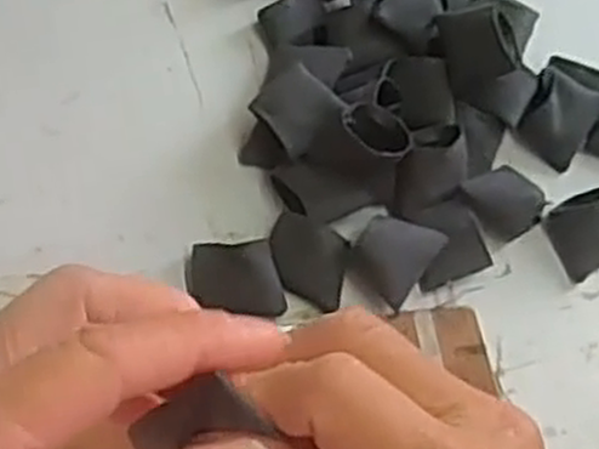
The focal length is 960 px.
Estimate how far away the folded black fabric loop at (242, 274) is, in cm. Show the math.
Endpoints: (184, 278), (279, 278)
Actual size ≈ 4.6 cm
Size in pixels = 279 - 184 = 95 px
Distance = focal length × actual size / size in pixels = 960 × 4.6 / 95 = 46.5 cm
